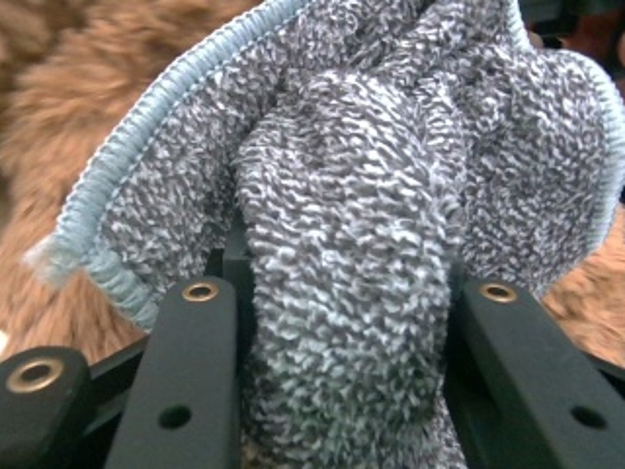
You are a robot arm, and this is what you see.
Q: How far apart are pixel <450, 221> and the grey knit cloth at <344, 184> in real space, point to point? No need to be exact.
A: 22 mm
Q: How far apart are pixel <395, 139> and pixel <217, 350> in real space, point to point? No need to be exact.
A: 52 mm
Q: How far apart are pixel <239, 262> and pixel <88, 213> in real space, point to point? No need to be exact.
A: 39 mm
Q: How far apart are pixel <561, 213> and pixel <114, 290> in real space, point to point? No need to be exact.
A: 110 mm
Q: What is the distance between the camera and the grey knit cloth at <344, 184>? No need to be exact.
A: 83 mm
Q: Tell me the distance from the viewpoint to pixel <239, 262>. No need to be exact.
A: 83 mm
